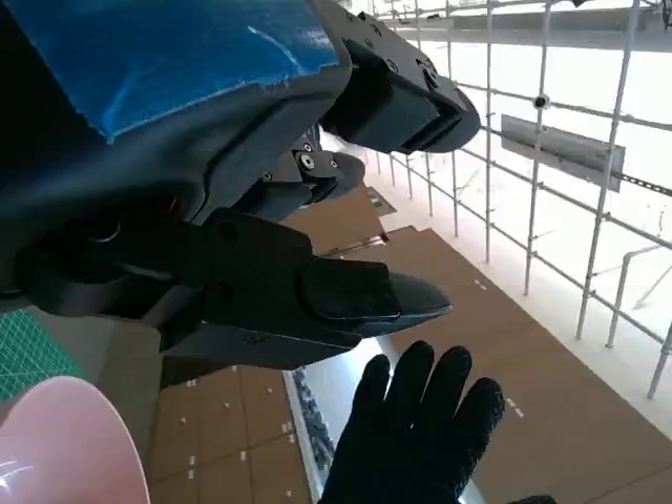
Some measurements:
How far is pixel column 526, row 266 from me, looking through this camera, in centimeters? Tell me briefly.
Pixel column 526, row 266 lies at roughly 339cm from the camera.
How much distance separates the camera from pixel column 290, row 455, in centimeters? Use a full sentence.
Judging by eye, pixel column 290, row 455 is 212cm from the camera.
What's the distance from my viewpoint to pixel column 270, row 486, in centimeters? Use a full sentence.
Pixel column 270, row 486 has a depth from the camera of 198cm.
